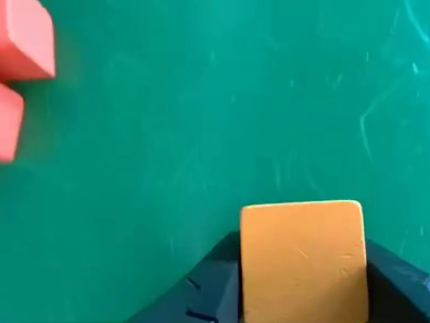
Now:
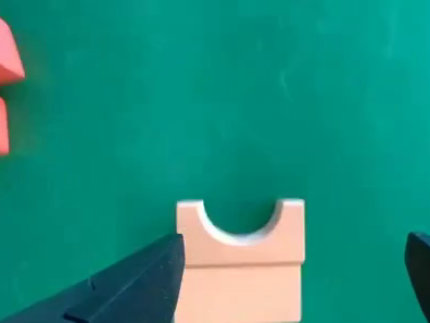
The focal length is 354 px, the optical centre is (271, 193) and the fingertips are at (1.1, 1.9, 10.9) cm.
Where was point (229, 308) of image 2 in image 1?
out of view
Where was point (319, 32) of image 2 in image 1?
[415, 73]
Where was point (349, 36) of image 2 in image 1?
out of view
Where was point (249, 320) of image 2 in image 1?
out of view
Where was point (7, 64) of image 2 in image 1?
[34, 57]
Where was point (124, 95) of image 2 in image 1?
[166, 114]
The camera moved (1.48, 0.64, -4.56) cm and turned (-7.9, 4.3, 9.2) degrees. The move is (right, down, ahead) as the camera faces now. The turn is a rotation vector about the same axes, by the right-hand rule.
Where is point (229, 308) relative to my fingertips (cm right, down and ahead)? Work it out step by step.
Same point in image 1: out of view, so can't triangulate
Depth: about 16.9 cm
Right of the camera = (x - centre x) * depth / focal length = (229 - 271) * 16.9 / 354 = -2.0 cm
Down from the camera = (y - centre y) * depth / focal length = (308 - 193) * 16.9 / 354 = 5.5 cm
Offset = (right, down, depth) - fingertips = (-2.0, 5.5, 16.9) - (1.1, 1.9, 10.9) = (-3.1, 3.6, 6.0) cm
Would closing now pinch that exact spot? no
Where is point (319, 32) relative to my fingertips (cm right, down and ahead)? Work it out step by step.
Same point in image 1: (415, 73)
Lens distortion: small
Without the rotation = (415, 73) rotated by (7.9, -4.3, -9.2) degrees = (367, -1)
Parallax in x = 367 - 319 = 48 px
Pixels from centre = 367 - 271 = 96 px
Depth = (focal length * move right - pixels from centre * move ahead) / parallax = (354 * 1.48 - 96 * (-4.56)) / 48 = (523.92 - (-437.76)) / 48 = 961.68 / 48 = 20.0 cm
Right of the camera = (x - centre x) * depth / focal length = (319 - 271) * 20.0 / 354 = 2.7 cm
Down from the camera = (y - centre y) * depth / focal length = (32 - 193) * 20.0 / 354 = -9.1 cm
Offset = (right, down, depth) - fingertips = (2.7, -9.1, 20.0) - (1.1, 1.9, 10.9) = (1.6, -11.0, 9.1) cm
Would closing now pinch that exact spot? no
